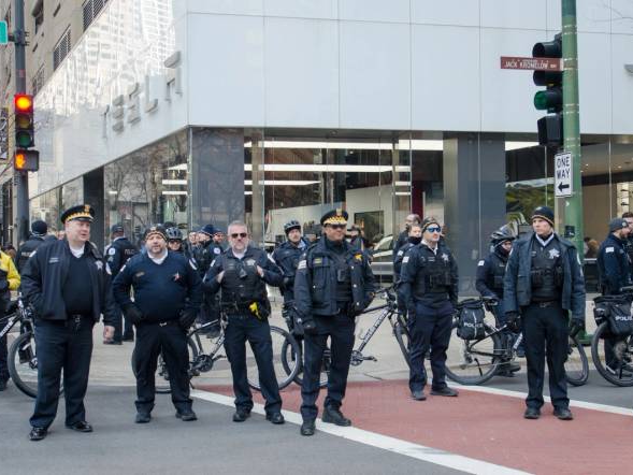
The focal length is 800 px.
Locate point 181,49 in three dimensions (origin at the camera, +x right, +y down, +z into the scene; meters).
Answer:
(-3.07, -4.26, 18.18)

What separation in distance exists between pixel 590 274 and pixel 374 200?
19.7 ft

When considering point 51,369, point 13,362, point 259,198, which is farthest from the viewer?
point 259,198

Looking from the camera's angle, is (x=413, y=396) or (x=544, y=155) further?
(x=544, y=155)

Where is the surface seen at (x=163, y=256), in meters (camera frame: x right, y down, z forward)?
(-1.47, 0.18, 7.74)

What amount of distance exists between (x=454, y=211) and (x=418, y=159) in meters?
1.55

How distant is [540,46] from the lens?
11.6 m

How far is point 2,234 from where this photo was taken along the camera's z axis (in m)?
47.4

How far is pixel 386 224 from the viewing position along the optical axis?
65.1ft

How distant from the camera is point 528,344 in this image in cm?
789

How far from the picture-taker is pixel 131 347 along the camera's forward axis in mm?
12456

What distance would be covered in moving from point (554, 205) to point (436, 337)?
12.8 metres

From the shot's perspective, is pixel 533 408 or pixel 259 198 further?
pixel 259 198

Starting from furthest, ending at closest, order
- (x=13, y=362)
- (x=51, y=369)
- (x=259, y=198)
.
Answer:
(x=259, y=198)
(x=13, y=362)
(x=51, y=369)

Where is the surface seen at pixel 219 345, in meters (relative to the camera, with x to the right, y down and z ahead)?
(-1.09, 1.22, 9.06)

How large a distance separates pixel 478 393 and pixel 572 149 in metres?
4.14

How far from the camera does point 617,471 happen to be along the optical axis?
5.94m

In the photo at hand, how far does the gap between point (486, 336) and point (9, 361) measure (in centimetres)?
540

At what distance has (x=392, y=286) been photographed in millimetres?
9757

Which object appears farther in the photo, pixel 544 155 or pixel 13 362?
pixel 544 155

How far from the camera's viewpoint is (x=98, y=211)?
1166 inches

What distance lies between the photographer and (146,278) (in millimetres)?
7609

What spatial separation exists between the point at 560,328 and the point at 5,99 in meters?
36.9
